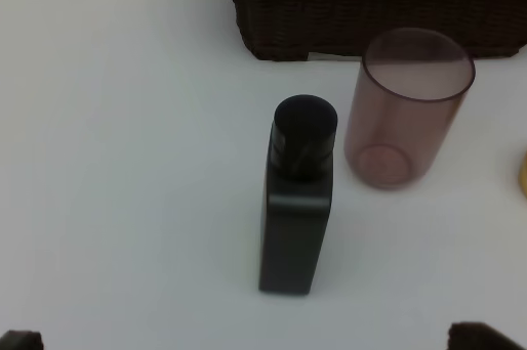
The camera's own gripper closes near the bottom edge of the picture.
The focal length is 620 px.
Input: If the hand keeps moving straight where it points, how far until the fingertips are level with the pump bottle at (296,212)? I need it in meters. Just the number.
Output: 0.184
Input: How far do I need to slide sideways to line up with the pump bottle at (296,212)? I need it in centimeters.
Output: right: 3.3
